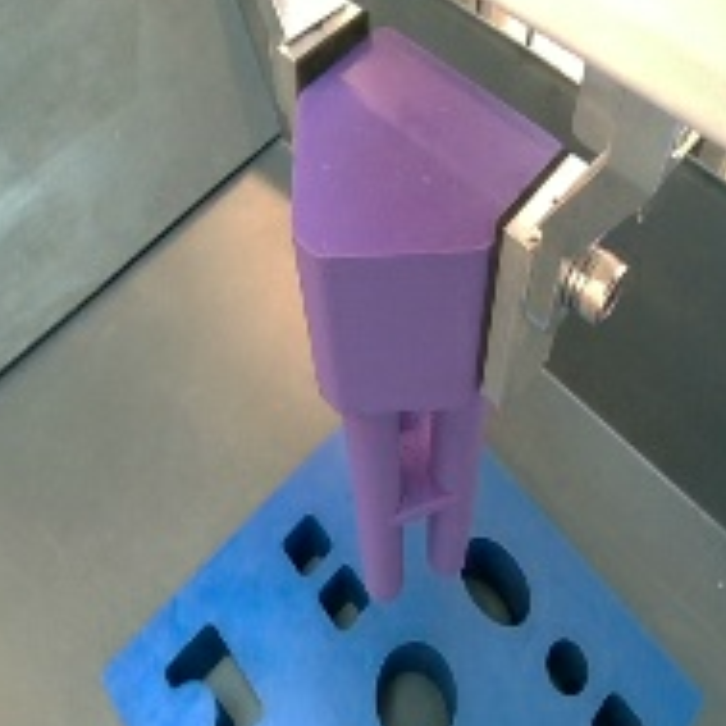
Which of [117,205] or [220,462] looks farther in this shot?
[117,205]

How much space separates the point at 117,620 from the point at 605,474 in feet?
1.10

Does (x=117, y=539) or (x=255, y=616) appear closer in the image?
(x=255, y=616)

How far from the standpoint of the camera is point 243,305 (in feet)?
1.61

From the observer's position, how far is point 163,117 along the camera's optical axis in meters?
0.51

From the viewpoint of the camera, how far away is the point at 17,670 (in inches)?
14.41

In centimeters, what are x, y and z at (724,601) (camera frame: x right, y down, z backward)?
(23.4, 11.6, -37.2)

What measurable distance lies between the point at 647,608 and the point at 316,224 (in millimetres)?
343

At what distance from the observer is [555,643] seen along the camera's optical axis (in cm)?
31.9

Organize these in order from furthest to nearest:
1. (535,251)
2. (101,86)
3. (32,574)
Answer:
(101,86)
(32,574)
(535,251)

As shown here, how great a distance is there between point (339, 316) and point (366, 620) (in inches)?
8.98

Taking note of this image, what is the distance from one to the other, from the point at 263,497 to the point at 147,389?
0.12 m

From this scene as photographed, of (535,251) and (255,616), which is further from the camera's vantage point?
(255,616)

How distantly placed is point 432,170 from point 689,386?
305mm

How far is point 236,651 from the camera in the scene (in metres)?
0.32

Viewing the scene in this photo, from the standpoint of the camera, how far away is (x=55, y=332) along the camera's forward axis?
0.48 m

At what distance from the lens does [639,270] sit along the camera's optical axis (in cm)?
35.5

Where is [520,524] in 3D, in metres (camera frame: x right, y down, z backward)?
(0.093, 0.072, -0.348)

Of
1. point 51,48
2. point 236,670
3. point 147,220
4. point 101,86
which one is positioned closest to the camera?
point 236,670

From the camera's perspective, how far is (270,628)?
0.33m

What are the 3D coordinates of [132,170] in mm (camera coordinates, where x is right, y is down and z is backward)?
(-186, -116, -496)

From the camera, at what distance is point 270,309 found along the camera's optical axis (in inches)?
19.16

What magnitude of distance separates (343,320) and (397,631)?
0.747 feet
